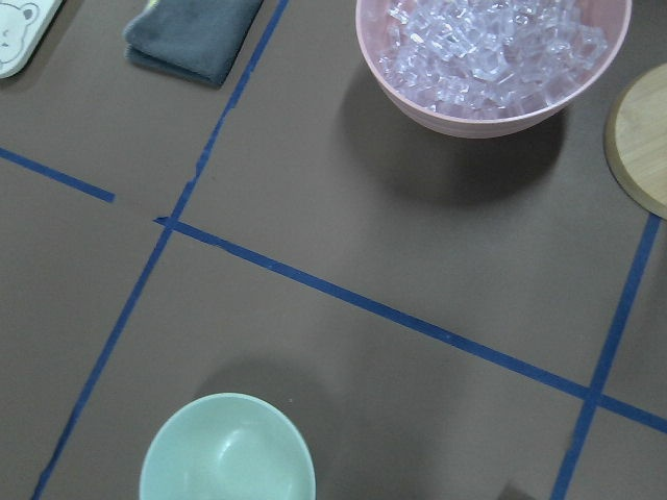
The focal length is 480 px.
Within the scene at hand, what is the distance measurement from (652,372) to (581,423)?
0.068 m

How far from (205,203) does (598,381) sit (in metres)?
0.375

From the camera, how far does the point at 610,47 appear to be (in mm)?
352

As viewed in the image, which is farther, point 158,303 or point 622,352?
point 158,303

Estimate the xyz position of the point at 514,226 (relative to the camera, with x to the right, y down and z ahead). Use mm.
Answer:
(154, -19, 413)

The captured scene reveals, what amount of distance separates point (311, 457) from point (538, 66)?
1.219 ft

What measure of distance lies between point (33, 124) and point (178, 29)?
19.3 centimetres

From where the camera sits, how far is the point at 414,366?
0.402m

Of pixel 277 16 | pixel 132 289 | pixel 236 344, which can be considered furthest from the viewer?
pixel 277 16

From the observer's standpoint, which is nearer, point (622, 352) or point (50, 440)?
point (622, 352)

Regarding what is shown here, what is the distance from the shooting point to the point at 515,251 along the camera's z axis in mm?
408

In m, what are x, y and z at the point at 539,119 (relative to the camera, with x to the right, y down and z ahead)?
(0.152, -0.096, 0.359)

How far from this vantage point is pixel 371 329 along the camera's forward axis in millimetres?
415

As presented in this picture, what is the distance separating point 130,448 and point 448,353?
0.956 feet

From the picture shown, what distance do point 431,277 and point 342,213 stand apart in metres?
0.100

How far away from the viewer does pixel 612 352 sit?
1.242ft

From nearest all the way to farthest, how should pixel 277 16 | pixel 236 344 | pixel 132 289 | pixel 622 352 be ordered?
pixel 622 352
pixel 236 344
pixel 132 289
pixel 277 16

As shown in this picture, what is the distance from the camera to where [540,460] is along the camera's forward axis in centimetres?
37.1

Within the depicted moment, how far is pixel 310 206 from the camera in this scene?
0.450 meters

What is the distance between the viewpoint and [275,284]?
43.9cm

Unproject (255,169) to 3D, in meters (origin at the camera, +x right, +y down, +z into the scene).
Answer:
(-0.077, -0.077, 0.468)

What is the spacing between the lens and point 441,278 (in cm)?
41.4

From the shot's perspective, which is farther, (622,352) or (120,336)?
(120,336)
